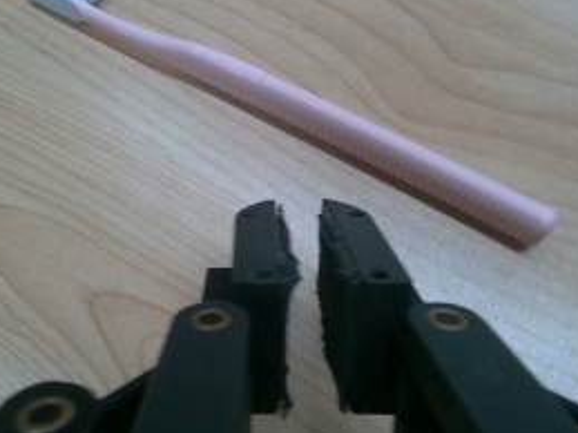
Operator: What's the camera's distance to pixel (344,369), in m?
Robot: 0.078
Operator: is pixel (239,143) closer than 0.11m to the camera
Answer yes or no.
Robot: No.
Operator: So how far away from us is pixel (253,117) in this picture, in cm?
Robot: 15.0
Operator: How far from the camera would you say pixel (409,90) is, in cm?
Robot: 15.0
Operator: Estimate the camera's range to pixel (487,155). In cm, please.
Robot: 14.1
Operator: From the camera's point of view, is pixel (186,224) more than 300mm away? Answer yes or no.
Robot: No.
